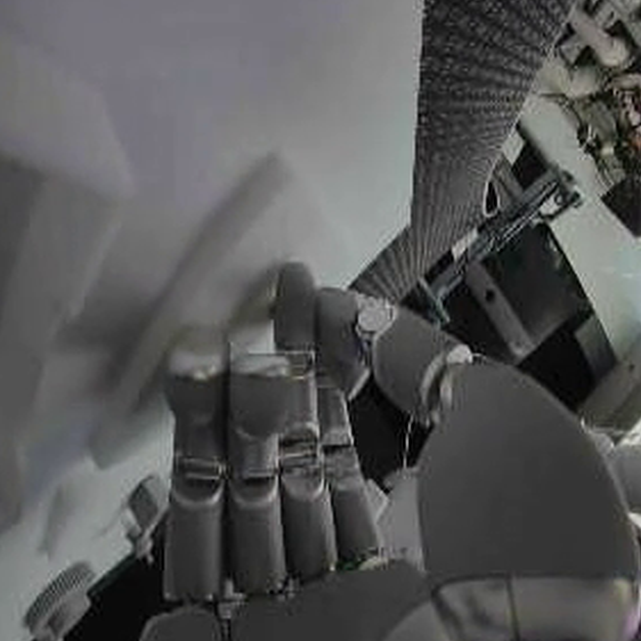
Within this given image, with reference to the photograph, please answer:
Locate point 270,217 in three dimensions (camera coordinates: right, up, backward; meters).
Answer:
(-0.016, 0.025, -0.095)

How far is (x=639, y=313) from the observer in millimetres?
1861

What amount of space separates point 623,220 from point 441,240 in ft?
8.682

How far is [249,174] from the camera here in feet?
0.245

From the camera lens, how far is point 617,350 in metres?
2.002

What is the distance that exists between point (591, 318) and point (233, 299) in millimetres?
3174

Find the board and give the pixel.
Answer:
(101,94)

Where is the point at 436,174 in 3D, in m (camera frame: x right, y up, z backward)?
(0.074, 0.081, -0.191)

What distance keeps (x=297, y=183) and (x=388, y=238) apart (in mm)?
138

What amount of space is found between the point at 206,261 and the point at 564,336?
3.069 metres

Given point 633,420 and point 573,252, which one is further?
point 573,252

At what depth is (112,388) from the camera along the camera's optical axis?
86 mm

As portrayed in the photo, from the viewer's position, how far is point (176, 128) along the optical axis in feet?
0.168

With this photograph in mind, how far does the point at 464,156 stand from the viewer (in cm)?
19.7

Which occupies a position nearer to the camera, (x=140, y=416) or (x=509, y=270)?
(x=140, y=416)

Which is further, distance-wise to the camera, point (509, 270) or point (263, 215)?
point (509, 270)

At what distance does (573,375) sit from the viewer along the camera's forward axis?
2.185 meters

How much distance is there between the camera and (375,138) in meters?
0.102
